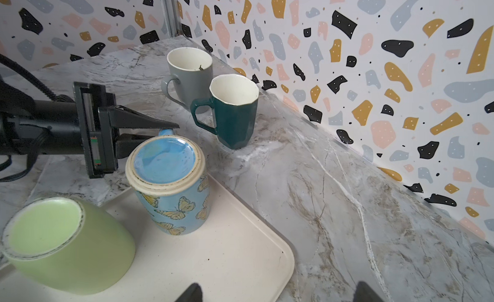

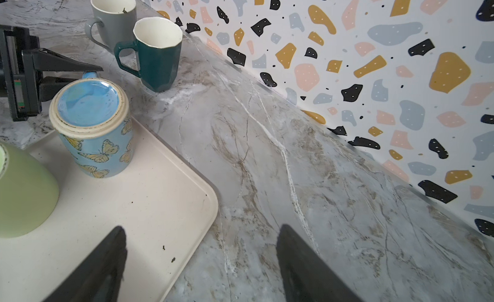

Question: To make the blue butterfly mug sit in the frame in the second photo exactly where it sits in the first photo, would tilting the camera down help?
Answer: No.

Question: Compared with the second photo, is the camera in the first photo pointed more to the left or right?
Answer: Left.

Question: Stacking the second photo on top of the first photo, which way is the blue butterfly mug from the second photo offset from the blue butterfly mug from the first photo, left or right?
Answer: Left.

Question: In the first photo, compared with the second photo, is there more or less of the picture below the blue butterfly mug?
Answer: Less.

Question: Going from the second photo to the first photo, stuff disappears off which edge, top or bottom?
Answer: Bottom.

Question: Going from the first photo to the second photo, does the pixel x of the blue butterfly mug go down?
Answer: Yes.

